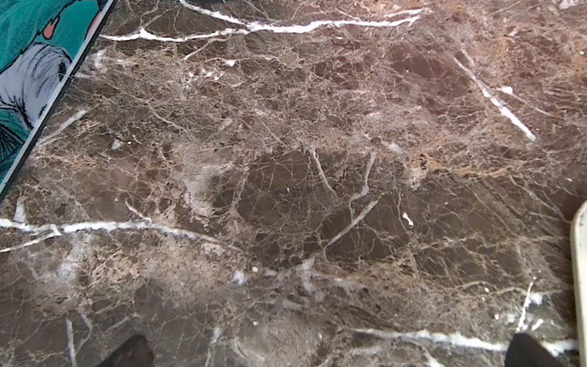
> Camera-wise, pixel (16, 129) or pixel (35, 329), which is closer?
pixel (35, 329)
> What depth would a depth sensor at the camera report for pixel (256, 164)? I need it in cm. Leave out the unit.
26.5
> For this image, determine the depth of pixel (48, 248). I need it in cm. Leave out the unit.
26.5
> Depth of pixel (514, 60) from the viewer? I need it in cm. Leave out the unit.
26.5
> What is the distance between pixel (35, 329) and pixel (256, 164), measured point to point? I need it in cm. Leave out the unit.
16.6
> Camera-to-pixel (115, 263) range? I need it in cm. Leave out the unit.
25.5
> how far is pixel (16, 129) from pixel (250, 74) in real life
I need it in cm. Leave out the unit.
22.5
